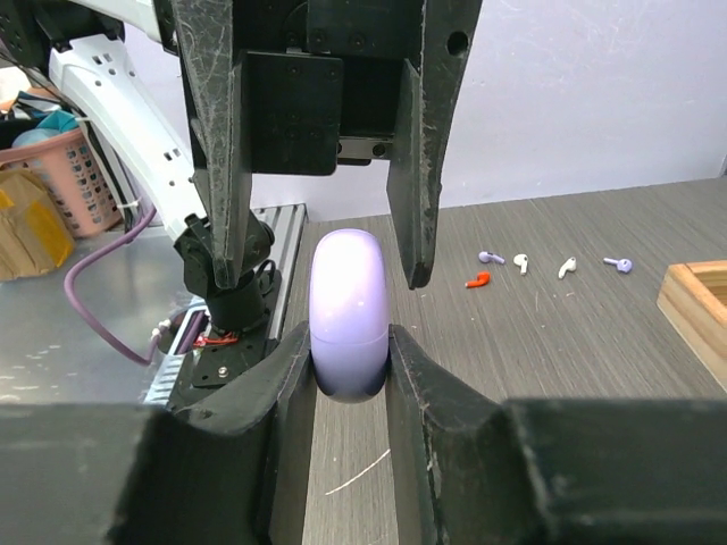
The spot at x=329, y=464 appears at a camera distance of 37 centimeters.
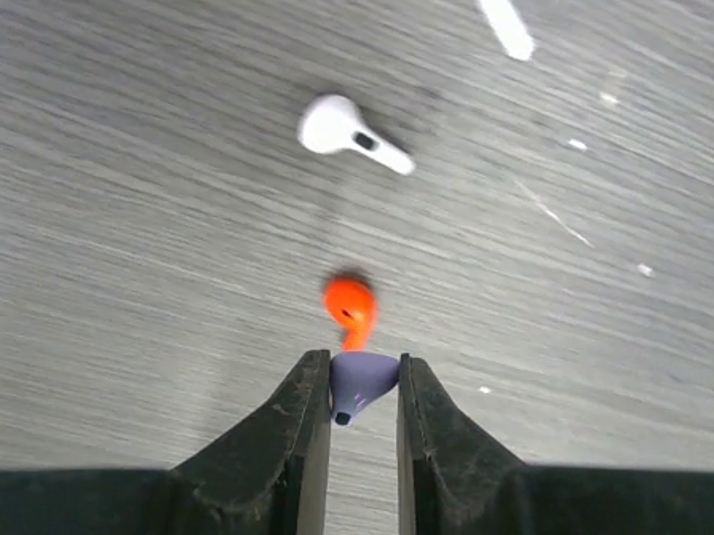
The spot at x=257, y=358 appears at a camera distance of 22 centimeters.
